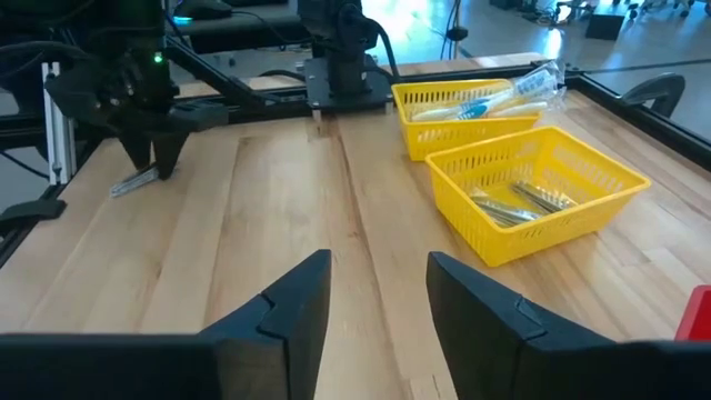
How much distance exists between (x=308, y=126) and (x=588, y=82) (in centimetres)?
43.2

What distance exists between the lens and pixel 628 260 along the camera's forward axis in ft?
0.99

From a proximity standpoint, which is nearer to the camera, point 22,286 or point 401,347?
point 401,347

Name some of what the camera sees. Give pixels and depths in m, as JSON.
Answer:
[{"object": "packet", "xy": [137, 183], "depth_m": 0.413}]

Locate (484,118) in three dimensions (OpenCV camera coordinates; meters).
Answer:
(0.151, -0.095, 0.410)

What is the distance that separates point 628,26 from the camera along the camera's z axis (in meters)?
3.61

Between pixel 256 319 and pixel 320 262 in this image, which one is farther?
pixel 320 262

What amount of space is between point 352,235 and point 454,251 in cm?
9.3

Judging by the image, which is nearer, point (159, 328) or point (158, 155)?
point (159, 328)

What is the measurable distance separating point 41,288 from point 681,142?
0.68 meters

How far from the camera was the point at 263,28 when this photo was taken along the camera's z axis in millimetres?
762

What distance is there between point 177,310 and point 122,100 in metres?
0.20

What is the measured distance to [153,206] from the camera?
0.39m

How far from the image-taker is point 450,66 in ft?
2.23

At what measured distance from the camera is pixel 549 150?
0.37 metres

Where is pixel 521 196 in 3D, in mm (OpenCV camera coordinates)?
(172, -6, 367)

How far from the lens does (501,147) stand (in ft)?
1.17

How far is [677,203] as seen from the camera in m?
0.35
